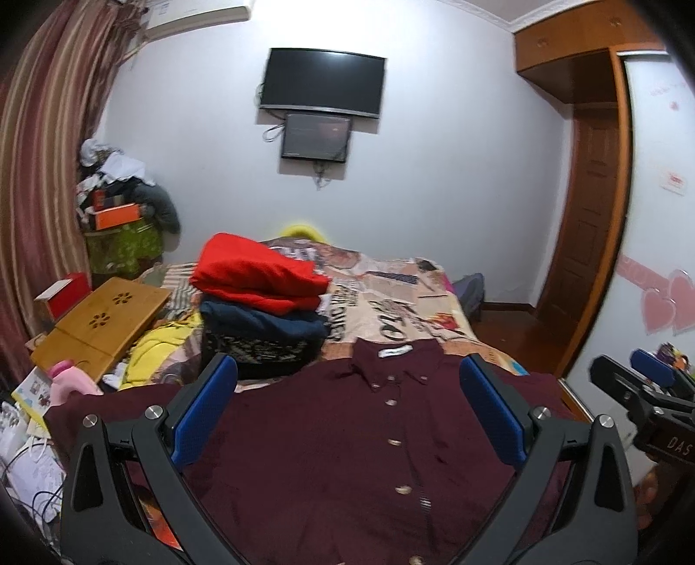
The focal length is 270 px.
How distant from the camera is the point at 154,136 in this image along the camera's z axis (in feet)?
4.10

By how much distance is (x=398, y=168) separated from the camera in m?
1.57

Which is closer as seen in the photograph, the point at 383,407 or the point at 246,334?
the point at 383,407

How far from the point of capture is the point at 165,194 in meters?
1.31

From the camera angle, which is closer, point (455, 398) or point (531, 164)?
point (455, 398)

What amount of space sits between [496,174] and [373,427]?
1.95 metres

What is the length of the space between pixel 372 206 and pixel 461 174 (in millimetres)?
676

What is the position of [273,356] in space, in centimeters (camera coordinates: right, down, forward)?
(-14.5, 14.7, 49.5)

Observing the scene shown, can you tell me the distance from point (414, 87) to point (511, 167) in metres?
0.94

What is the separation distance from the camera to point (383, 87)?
134.5 cm

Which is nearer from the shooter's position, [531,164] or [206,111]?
[206,111]

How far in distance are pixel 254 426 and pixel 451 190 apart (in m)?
1.78

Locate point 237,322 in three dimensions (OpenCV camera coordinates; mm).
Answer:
(-189, 71, 428)

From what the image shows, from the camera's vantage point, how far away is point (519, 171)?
1.64m

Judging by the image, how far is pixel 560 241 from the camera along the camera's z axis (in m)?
1.77

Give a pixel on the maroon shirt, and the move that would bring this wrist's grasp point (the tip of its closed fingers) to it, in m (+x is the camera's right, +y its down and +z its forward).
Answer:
(348, 456), offset (0.000, 0.179, 0.145)

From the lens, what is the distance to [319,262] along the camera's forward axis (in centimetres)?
93.6

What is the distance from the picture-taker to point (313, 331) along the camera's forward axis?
18.91 inches

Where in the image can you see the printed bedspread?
(391,304)
